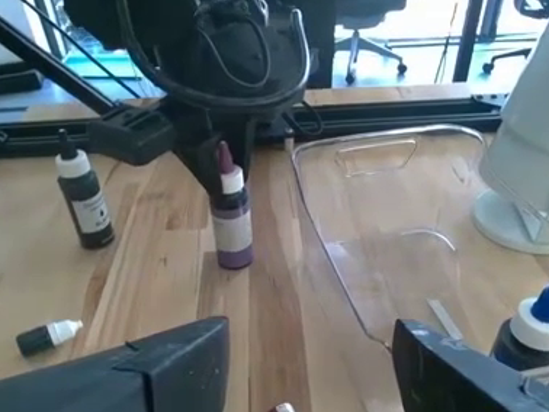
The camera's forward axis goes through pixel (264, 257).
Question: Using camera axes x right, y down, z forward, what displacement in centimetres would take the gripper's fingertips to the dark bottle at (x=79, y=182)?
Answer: [-18.8, -8.8, 32.0]

